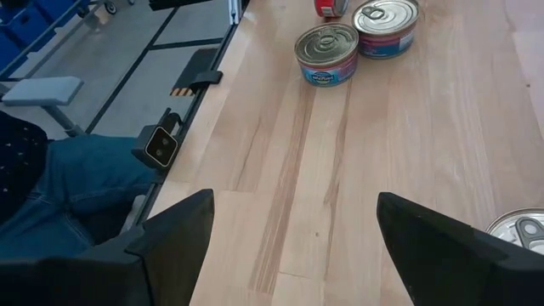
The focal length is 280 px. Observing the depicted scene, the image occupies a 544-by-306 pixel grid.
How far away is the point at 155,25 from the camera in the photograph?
2.607 meters

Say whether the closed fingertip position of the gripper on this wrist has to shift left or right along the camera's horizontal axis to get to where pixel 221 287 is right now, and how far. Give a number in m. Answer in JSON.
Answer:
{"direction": "left", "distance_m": 0.062}

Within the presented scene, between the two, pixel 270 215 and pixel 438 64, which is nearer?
pixel 270 215

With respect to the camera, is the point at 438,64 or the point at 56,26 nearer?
the point at 438,64

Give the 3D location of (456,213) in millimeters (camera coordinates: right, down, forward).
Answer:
(168, 55, 249)

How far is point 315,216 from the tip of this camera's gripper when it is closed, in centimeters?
18.6

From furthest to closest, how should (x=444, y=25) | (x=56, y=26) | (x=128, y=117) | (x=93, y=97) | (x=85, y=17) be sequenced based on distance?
(x=85, y=17) > (x=56, y=26) > (x=93, y=97) > (x=128, y=117) > (x=444, y=25)

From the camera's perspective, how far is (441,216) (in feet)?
0.276

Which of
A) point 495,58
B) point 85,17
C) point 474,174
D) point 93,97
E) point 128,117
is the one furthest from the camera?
point 85,17

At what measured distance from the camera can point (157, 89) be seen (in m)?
1.980

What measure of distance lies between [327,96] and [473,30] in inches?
8.37

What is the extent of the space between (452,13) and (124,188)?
2.545 ft

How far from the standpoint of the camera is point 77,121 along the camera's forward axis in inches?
80.73

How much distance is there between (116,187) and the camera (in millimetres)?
702

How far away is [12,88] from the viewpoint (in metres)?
0.809

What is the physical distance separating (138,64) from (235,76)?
2.183m

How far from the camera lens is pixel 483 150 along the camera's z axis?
27.3 centimetres

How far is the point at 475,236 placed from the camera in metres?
0.070

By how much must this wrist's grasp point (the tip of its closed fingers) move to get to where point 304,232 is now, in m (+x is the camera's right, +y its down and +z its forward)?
(0.022, 0.062, 0.171)

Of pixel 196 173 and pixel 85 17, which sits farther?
pixel 85 17

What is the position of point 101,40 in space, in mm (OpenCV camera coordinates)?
(-1747, -1157, 2762)

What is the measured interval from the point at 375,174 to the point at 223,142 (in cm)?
20.1

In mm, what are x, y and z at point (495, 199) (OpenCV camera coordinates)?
(202, 41, 247)

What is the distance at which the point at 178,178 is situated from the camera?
0.367 metres

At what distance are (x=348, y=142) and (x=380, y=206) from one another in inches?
8.88

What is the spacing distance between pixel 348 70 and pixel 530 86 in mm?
196

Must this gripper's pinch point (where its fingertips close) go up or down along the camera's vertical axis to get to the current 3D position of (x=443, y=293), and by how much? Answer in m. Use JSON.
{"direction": "down", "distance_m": 0.019}
